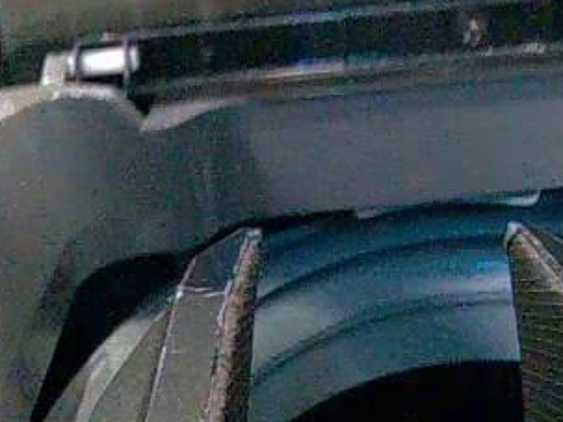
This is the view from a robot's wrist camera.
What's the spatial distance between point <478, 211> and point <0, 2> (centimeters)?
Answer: Best guess: 26.5cm.
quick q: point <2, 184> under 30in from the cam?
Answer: Yes.
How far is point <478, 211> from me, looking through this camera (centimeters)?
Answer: It's about 41.2cm away.
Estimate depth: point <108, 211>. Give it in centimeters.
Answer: Its depth is about 34.7cm.
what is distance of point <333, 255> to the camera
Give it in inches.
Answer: Estimated at 16.9in.
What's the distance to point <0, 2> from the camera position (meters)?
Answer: Point <0, 2> sits about 0.343m away.
